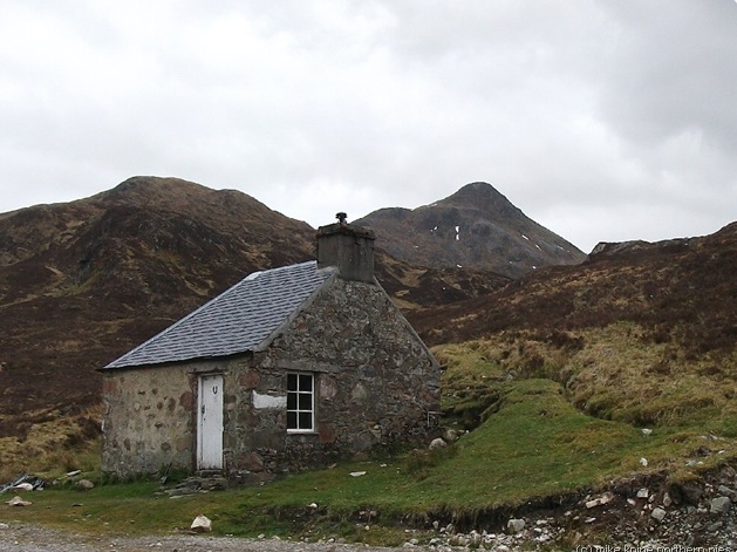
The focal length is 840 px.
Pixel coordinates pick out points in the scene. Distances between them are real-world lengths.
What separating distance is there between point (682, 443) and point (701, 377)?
551 centimetres

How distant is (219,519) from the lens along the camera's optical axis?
1509 cm

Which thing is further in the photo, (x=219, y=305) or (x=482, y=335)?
(x=482, y=335)

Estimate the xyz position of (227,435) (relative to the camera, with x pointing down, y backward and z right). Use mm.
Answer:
(3542, -18627, -3125)

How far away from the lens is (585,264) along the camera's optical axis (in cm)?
4901

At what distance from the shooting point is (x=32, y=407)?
1391 inches

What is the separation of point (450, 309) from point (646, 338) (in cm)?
2320

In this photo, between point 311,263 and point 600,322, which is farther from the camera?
point 600,322

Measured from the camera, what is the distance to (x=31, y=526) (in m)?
14.8

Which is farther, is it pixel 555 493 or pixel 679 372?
pixel 679 372

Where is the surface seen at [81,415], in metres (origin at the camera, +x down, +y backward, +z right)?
(5.45, -32.74, -11.22)

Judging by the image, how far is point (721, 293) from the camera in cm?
2618

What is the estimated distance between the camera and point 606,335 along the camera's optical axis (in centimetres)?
2635

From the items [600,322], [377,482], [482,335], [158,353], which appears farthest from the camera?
[482,335]

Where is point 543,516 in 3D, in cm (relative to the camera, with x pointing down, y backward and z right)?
(355, -1240, 258)

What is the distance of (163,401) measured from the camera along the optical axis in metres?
20.7

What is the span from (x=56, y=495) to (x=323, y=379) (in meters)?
7.00

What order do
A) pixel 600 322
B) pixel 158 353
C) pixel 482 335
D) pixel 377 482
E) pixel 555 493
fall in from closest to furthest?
pixel 555 493, pixel 377 482, pixel 158 353, pixel 600 322, pixel 482 335

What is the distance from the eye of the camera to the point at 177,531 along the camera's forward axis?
1424cm

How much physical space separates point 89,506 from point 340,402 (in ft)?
20.5

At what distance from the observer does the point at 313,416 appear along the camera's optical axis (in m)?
20.1

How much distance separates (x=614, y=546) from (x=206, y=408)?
36.6ft

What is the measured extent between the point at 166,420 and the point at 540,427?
894 cm
